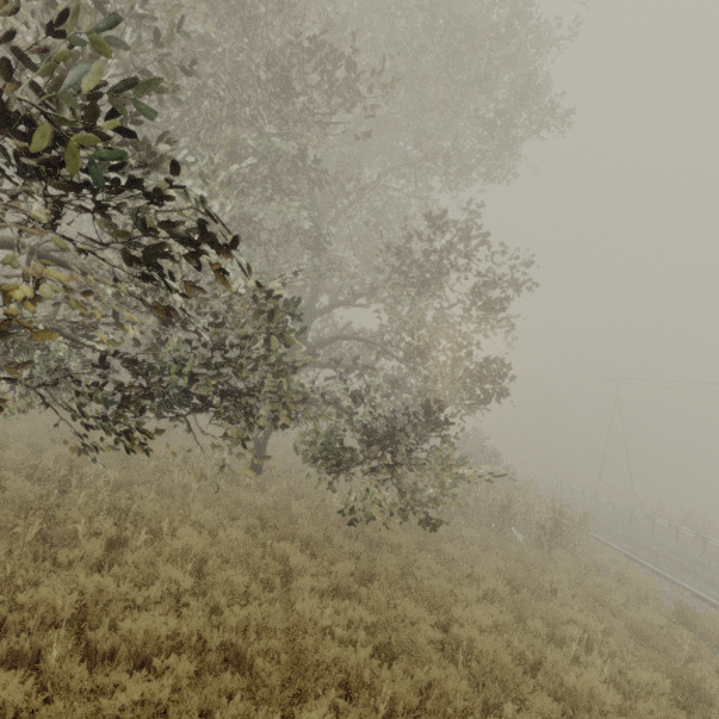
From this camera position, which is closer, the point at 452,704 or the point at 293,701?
the point at 293,701

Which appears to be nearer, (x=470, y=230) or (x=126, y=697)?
(x=126, y=697)

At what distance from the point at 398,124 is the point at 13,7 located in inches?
523

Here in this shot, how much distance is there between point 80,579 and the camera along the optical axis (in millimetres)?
5637

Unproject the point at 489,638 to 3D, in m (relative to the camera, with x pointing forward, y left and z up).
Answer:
(6.44, -1.85, -3.94)

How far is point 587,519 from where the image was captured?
16455 millimetres

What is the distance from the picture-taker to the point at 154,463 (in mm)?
12125

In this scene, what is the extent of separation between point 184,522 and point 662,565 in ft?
56.7

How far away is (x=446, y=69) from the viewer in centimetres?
1243

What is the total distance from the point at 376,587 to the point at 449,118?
11.3 meters

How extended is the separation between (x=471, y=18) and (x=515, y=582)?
45.4ft

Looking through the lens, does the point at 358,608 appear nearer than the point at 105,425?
No

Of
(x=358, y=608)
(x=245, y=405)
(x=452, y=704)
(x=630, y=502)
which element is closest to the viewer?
(x=452, y=704)

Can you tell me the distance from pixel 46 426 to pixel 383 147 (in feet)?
47.8

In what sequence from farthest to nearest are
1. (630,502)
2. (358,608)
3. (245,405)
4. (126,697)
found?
(630,502)
(245,405)
(358,608)
(126,697)

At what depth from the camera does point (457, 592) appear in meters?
8.81

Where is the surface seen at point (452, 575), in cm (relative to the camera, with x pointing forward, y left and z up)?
(1006, -206, -477)

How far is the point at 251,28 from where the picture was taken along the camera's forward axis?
836 cm

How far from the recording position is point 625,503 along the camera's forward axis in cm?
3468

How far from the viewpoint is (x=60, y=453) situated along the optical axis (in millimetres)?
10988

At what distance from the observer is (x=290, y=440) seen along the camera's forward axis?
26.8m

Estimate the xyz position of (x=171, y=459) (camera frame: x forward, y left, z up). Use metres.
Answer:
(12.96, 5.35, -2.82)
